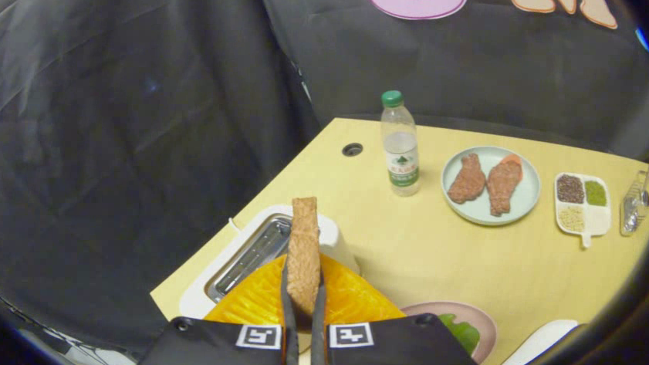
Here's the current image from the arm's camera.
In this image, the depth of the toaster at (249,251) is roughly 10.9in.
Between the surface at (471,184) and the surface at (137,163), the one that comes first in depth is the surface at (471,184).
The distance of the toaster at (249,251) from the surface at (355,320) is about 8.6in.
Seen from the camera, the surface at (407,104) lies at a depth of 24.9in.
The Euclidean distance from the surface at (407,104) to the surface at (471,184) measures 13.3in.
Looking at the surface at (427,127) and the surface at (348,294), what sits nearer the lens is the surface at (348,294).
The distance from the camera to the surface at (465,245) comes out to 13.8in.
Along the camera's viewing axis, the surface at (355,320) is 3.3in out.
